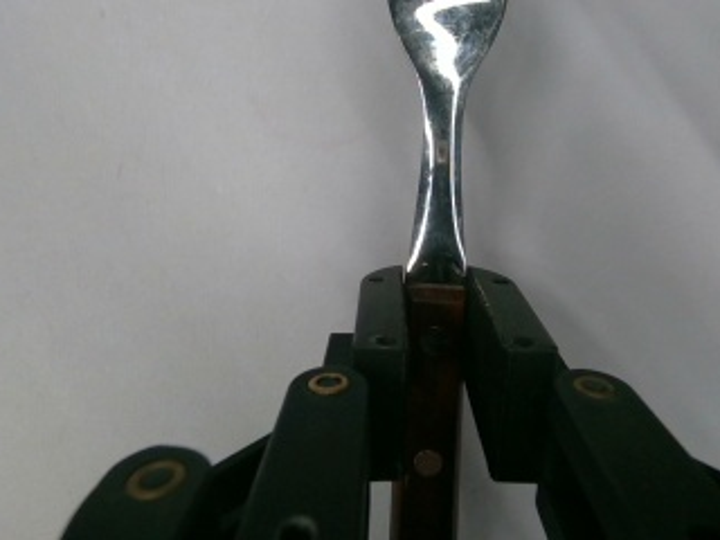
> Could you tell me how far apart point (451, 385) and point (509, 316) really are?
0.017 metres
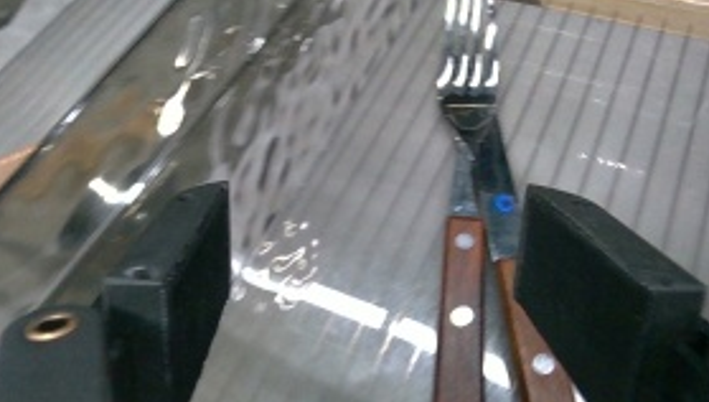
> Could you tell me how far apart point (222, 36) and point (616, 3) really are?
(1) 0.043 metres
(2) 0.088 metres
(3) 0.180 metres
(3)
